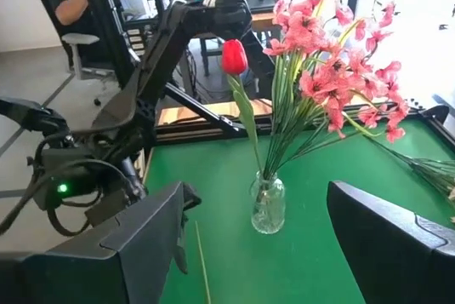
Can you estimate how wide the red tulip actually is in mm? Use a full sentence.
The real-world width of the red tulip is close to 33 millimetres.
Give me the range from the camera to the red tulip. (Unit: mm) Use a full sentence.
From the lens, the red tulip is about 373 millimetres away.
